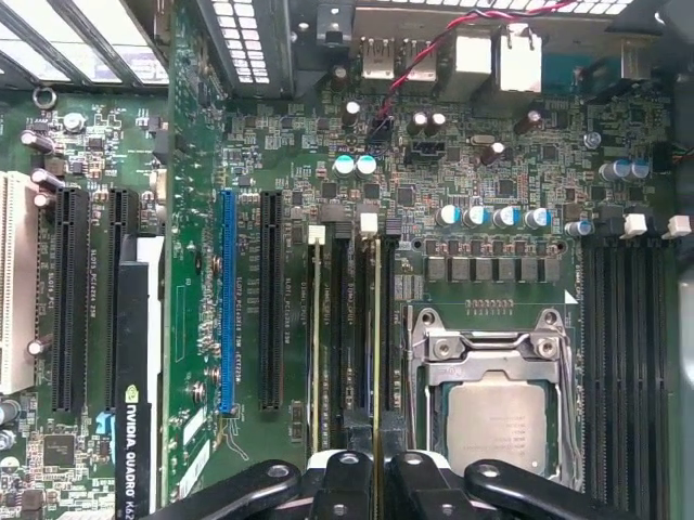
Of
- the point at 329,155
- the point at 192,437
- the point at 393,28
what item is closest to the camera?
the point at 192,437

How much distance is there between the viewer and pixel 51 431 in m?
0.175

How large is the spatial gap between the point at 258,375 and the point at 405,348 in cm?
6.3

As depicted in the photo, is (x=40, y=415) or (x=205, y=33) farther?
(x=40, y=415)

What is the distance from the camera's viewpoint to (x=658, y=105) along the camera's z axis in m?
0.201

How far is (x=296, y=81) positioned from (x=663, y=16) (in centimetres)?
14.1

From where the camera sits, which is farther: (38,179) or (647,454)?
(647,454)

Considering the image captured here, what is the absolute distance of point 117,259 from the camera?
6.83 inches

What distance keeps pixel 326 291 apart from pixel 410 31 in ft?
0.361

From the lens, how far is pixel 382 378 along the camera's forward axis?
18.3cm

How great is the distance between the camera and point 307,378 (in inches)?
7.10

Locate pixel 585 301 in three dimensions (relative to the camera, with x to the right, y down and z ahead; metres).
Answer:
(0.109, 0.016, 0.194)

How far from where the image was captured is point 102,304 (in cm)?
17.8

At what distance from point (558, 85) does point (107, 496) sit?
0.265 m

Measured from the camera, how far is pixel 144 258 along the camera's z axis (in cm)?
11.4

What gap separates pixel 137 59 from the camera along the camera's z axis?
0.519 feet

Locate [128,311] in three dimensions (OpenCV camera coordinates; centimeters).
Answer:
(-5.7, 1.2, 11.2)
